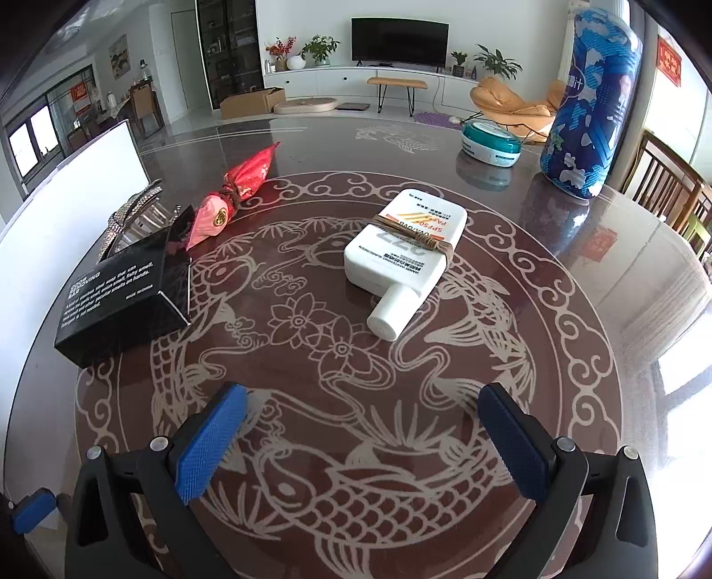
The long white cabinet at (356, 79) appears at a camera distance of 189.8cm.
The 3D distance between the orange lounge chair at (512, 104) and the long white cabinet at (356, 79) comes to 147.4cm.
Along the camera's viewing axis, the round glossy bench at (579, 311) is 14.0cm out.
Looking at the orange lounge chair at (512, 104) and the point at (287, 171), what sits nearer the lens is the point at (287, 171).
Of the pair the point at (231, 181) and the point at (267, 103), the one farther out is the point at (267, 103).
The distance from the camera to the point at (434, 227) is 15.4cm.
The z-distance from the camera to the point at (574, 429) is 9.8cm.
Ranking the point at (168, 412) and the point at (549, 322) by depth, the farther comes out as the point at (549, 322).
